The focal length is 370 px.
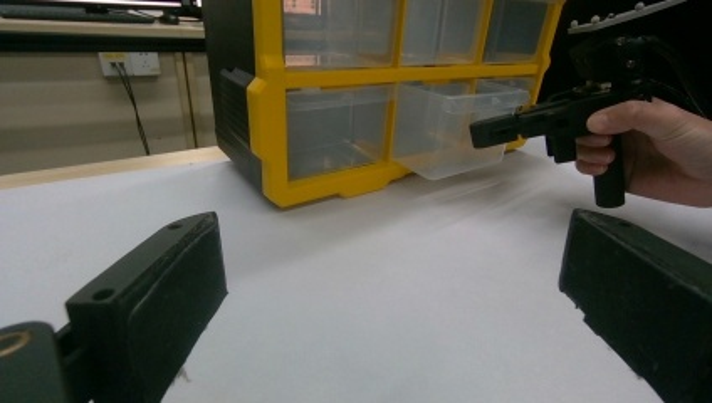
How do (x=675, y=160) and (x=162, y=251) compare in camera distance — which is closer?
(x=162, y=251)

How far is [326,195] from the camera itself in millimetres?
347

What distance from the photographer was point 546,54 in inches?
18.51

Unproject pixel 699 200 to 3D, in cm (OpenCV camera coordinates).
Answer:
(28.7, -0.1, 30.2)

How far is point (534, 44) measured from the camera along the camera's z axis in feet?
1.515

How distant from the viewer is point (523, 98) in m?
0.378

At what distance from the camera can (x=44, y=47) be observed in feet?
2.959

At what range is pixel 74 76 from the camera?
1.203m

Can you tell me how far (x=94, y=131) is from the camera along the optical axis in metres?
1.303

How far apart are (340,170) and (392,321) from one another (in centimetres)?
17.3

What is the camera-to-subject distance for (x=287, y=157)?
31.2cm

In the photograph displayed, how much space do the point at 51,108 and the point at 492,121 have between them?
1.460m

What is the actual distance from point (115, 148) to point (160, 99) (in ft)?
0.815

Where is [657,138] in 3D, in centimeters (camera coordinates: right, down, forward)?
(23.1, -4.9, 27.8)

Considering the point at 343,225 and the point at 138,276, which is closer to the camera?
the point at 138,276

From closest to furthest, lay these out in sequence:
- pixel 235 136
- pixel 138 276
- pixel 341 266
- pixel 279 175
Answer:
pixel 138 276
pixel 341 266
pixel 279 175
pixel 235 136

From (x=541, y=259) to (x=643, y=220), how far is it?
163 mm

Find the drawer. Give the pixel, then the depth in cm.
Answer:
(445, 126), 32.7 cm
